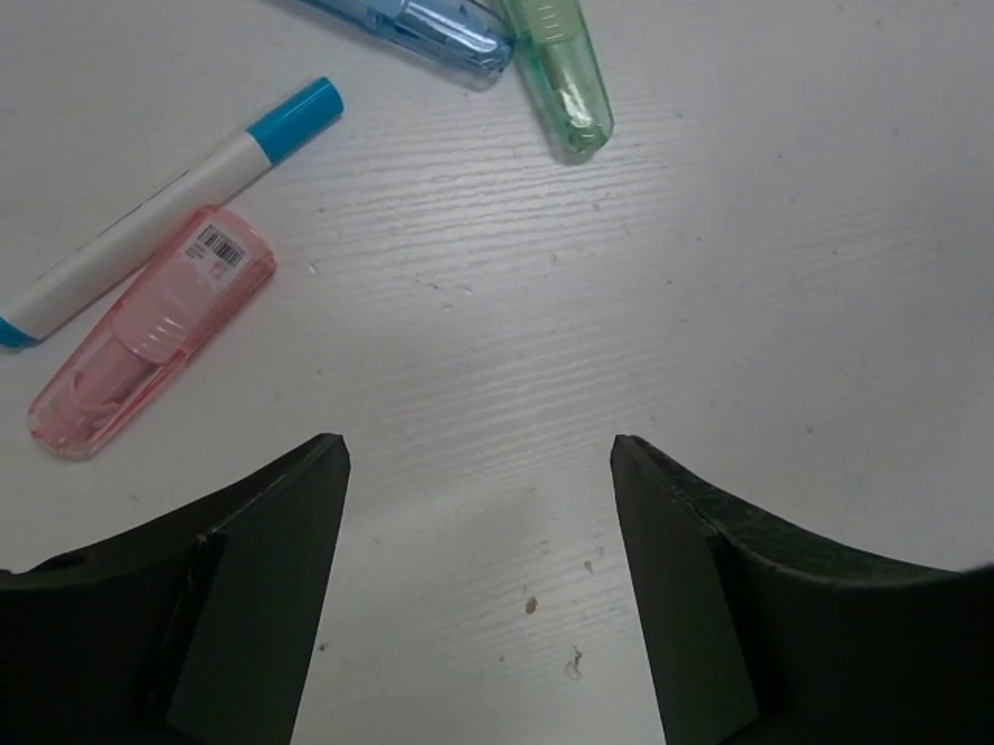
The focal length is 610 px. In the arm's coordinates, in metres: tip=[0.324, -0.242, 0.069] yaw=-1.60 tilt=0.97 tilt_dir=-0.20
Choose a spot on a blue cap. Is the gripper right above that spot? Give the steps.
Blue cap: at (316, 107)
Going straight down, the gripper lands at: (445, 439)
Offset right in the image ≈ -0.042 m
Offset up in the image ≈ 0.104 m
Image right, in the arm's axes = (cos(yaw), sin(yaw)) = (cos(-1.60), sin(-1.60)) = (-0.029, -1.000)
Image up, in the arm's axes = (-sin(yaw), cos(yaw)) = (1.000, -0.029)
Move = offset right × image right + offset up × image up = -0.042 × (-0.029, -1.000) + 0.104 × (1.000, -0.029) = (0.105, 0.039) m
Target = tip + move = (0.324, -0.242) + (0.105, 0.039) = (0.429, -0.203) m
Length of the move = √(0.105² + 0.039²) = 0.112 m
Lined up (within 0.02 m)? 0.112 ≥ 0.02, so no
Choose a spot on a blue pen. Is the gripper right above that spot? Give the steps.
Blue pen: at (460, 34)
Going straight down, the gripper lands at: (445, 439)
Offset right in the image ≈ 0.003 m
Offset up in the image ≈ 0.131 m
Image right, in the arm's axes = (cos(yaw), sin(yaw)) = (cos(-1.60), sin(-1.60)) = (-0.029, -1.000)
Image up, in the arm's axes = (-sin(yaw), cos(yaw)) = (1.000, -0.029)
Move = offset right × image right + offset up × image up = 0.003 × (-0.029, -1.000) + 0.131 × (1.000, -0.029) = (0.131, -0.007) m
Target = tip + move = (0.324, -0.242) + (0.131, -0.007) = (0.455, -0.249) m
Length of the move = √(0.131² + (-0.007)²) = 0.131 m
Lined up (within 0.02 m)? 0.131 ≥ 0.02, so no
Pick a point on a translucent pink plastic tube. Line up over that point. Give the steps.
Translucent pink plastic tube: at (215, 263)
Going straight down, the gripper lands at: (445, 439)
Offset right in the image ≈ -0.070 m
Offset up in the image ≈ 0.052 m
Image right, in the arm's axes = (cos(yaw), sin(yaw)) = (cos(-1.60), sin(-1.60)) = (-0.029, -1.000)
Image up, in the arm's axes = (-sin(yaw), cos(yaw)) = (1.000, -0.029)
Move = offset right × image right + offset up × image up = -0.070 × (-0.029, -1.000) + 0.052 × (1.000, -0.029) = (0.054, 0.068) m
Target = tip + move = (0.324, -0.242) + (0.054, 0.068) = (0.378, -0.174) m
Length of the move = √(0.054² + 0.068²) = 0.087 m
Already lined up (within 0.02 m)? 0.087 ≥ 0.02, so no
